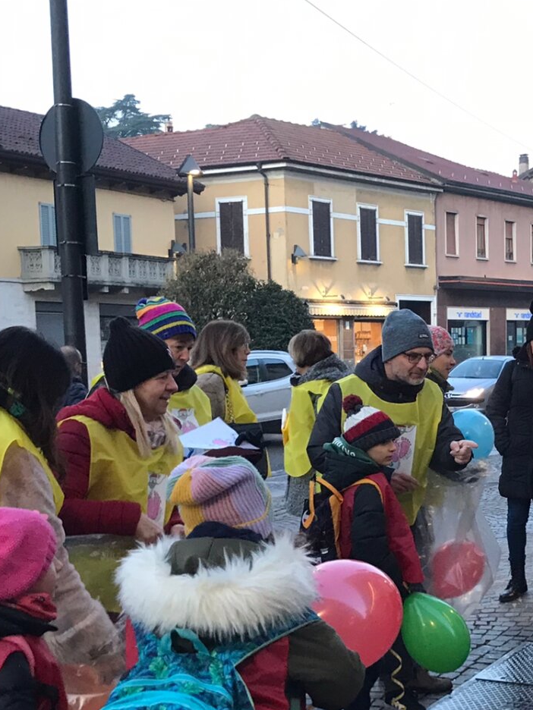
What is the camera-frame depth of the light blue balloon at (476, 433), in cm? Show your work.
Edges: (459, 409), (487, 456)
True size parallel to the image plane ~ 32.4 cm
Apparent size = sqrt((487 - 459)**2 + (456 - 409)**2) = 55 px
Focal length ~ 1140 px
Depth = focal length * true size / apparent size = 1140 * 32.4 / 55 = 671.6 cm
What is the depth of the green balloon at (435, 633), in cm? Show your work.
Edges: (436, 597), (437, 673)
True size parallel to the image plane ~ 29.8 cm
Apparent size = sqrt((437 - 436)**2 + (673 - 597)**2) = 76 px
Depth = focal length * true size / apparent size = 1140 * 29.8 / 76 = 447.0 cm
